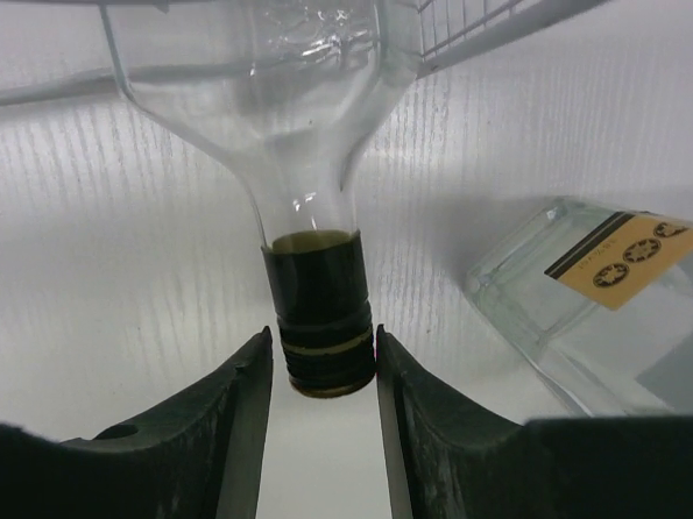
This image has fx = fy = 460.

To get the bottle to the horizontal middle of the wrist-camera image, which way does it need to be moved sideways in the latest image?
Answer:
left
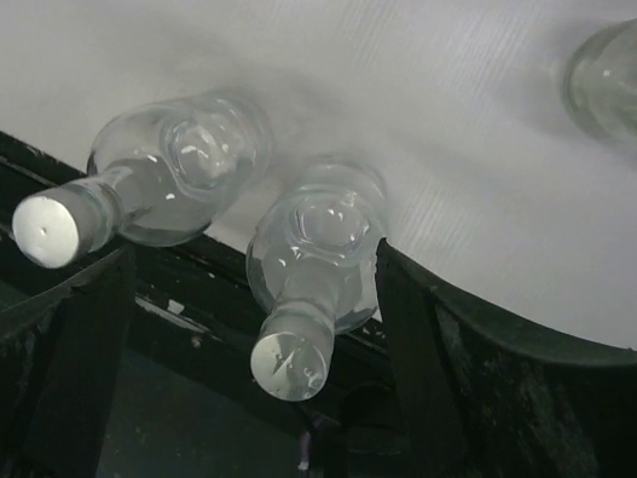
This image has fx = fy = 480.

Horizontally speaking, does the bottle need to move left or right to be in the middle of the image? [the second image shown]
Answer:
right
